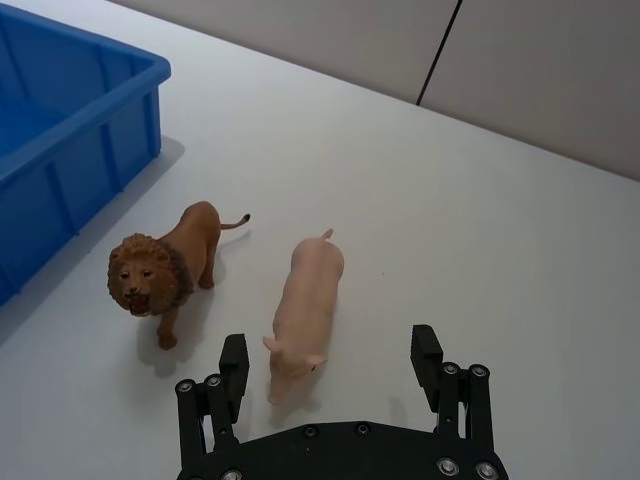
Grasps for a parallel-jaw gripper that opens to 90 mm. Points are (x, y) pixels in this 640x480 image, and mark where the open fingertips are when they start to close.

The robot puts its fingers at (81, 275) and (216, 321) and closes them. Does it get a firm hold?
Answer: Yes

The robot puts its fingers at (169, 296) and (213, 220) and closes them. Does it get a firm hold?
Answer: No

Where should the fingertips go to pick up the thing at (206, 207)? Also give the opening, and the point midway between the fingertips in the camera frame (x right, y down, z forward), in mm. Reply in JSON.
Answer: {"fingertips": [[111, 331], [217, 206]], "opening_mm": 90, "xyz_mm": [-71, 9, 192]}

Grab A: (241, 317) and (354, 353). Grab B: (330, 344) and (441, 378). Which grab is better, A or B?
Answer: A

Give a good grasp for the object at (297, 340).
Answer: [[255, 313], [344, 339]]

